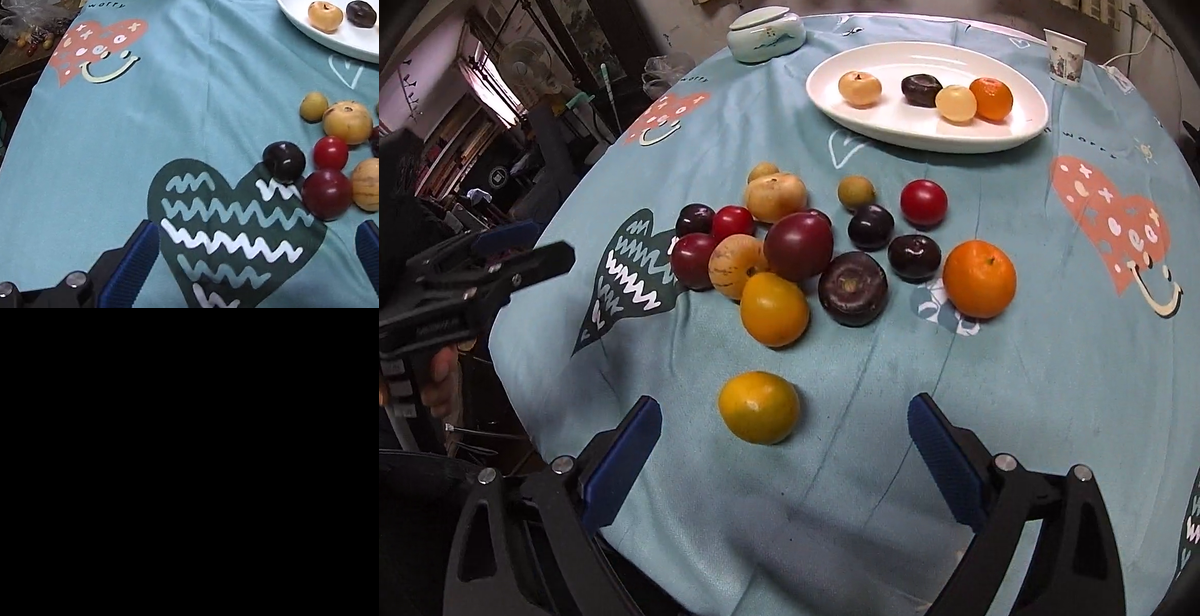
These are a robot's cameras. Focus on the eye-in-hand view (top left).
**Question:** Range to the tablecloth at pixel (119, 139) in centimeters?
**Answer:** 26.4cm

**Question:** What's the depth of pixel (54, 272) in this frame in centimeters?
**Answer:** 20.7cm

**Question:** please estimate depth for pixel (303, 232)
Use centimeters.
**Answer:** 18.8cm

**Question:** how far away is pixel (39, 179) from the camera in this shot
Use centimeters.
**Answer:** 25.8cm

